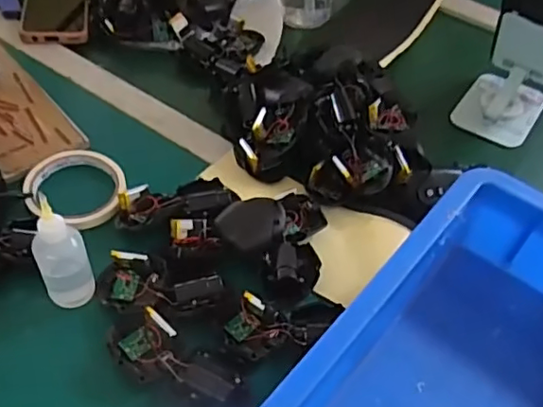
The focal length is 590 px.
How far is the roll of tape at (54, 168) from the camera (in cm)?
54.0
